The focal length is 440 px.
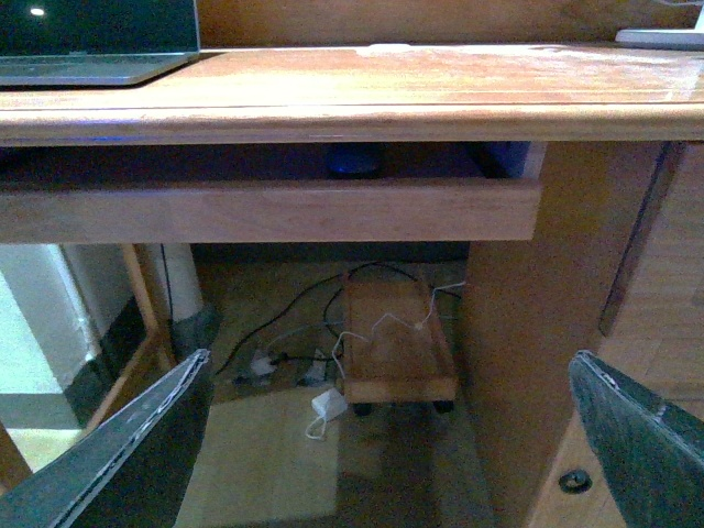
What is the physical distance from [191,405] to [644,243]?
431 mm

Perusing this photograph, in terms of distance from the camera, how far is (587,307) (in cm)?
48.6

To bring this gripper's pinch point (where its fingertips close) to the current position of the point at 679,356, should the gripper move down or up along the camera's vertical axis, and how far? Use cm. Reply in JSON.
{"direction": "down", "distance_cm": 7.1}

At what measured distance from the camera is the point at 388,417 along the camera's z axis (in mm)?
1033

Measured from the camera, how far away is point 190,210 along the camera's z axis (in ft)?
1.200

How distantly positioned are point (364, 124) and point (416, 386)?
0.795 m

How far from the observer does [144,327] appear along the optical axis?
1150 millimetres

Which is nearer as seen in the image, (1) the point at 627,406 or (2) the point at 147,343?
(1) the point at 627,406

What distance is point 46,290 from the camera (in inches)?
34.60

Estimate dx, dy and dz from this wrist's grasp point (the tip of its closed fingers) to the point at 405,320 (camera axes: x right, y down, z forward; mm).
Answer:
(140, 121, 1122)

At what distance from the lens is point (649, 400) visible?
81 millimetres

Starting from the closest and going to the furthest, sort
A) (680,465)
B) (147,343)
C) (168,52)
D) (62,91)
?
1. (680,465)
2. (62,91)
3. (168,52)
4. (147,343)

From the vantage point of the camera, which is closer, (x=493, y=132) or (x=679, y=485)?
(x=679, y=485)

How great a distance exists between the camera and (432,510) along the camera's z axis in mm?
852

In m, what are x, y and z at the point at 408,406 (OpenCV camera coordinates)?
(0.136, 0.331, 1.056)

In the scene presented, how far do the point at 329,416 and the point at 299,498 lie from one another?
19.6cm

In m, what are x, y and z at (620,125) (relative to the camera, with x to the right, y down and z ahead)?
(0.198, -0.106, 0.320)

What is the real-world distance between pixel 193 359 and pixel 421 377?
97.2 centimetres

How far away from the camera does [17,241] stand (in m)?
0.378

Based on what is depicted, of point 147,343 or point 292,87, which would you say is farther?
point 147,343

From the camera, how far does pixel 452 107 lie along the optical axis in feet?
1.057

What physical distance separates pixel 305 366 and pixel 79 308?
549 mm

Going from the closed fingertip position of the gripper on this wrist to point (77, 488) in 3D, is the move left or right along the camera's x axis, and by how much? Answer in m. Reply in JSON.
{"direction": "left", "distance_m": 0.047}

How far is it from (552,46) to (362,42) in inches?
12.43

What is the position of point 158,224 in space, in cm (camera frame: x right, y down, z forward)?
(-16.5, -3.8, 37.2)

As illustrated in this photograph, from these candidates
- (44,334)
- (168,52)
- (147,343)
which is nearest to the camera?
(168,52)

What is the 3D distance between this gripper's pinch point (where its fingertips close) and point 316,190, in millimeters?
275
